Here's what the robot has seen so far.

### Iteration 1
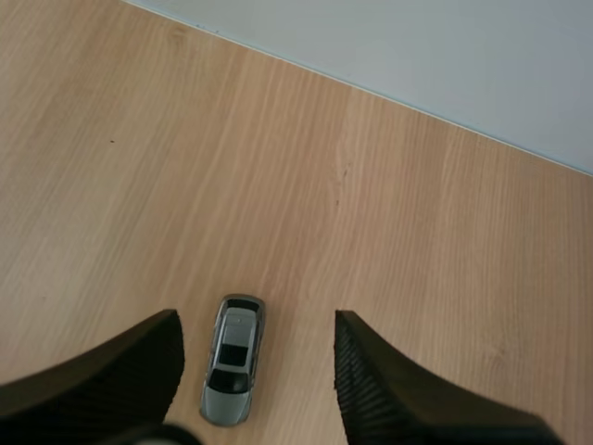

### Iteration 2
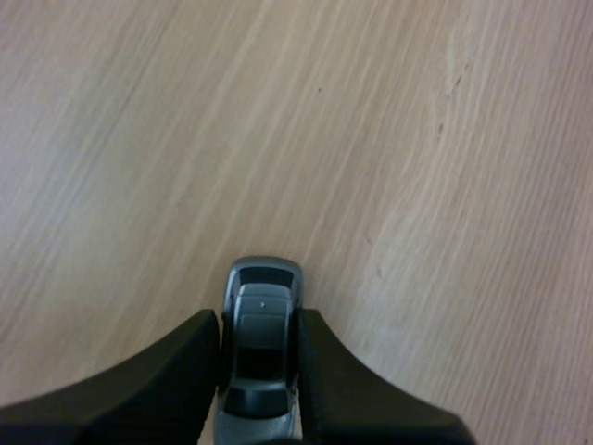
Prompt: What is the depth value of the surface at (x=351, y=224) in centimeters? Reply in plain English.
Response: The distance from the camera to the surface at (x=351, y=224) is 12.6cm.

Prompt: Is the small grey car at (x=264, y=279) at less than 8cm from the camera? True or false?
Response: false

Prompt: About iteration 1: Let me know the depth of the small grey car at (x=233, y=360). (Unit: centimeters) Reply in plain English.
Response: In camera coordinates, the small grey car at (x=233, y=360) has a depth of 18.2cm.

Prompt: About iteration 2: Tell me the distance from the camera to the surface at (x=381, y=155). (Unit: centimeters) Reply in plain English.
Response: The surface at (x=381, y=155) sits 12.9cm from the camera.

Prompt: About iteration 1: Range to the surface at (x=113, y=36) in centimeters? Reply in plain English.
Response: The distance from the camera to the surface at (x=113, y=36) is 23.8cm.

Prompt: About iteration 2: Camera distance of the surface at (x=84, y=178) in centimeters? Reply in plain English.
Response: The estimated depth of the surface at (x=84, y=178) from the camera is 11.4cm.

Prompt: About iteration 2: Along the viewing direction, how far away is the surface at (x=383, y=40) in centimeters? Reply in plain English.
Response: The surface at (x=383, y=40) is at a depth of 13.0cm.

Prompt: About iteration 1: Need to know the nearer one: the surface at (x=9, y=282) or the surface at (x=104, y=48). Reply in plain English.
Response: Between the surface at (x=9, y=282) and the surface at (x=104, y=48), the one closer to the camera is the surface at (x=9, y=282).

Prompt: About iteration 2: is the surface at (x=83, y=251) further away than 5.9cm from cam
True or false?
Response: true

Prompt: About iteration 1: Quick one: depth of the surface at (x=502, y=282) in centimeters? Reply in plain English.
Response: From the lens, the surface at (x=502, y=282) is about 25.0cm away.

